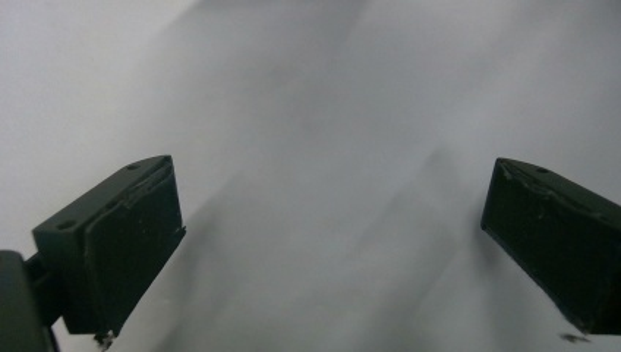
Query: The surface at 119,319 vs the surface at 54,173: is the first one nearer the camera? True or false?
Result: True
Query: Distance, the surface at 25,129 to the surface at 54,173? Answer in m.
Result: 0.025
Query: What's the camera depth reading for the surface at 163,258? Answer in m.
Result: 0.077
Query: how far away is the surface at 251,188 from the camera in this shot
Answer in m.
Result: 0.115
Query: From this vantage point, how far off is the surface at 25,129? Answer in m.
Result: 0.124
